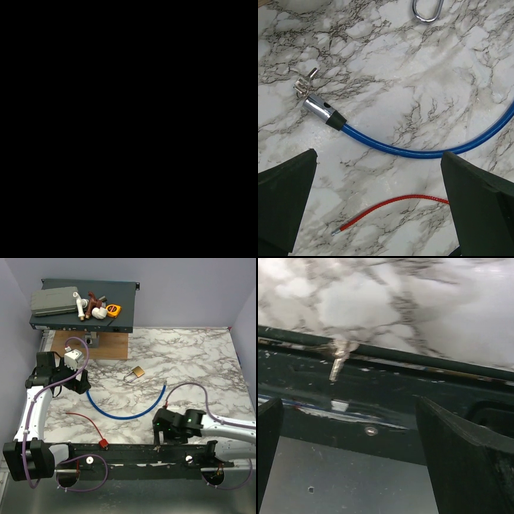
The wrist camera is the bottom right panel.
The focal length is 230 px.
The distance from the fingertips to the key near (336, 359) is 5.9 cm.
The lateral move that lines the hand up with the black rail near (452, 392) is 8.5 cm to the right.
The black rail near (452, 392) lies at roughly 19.5 cm from the camera.
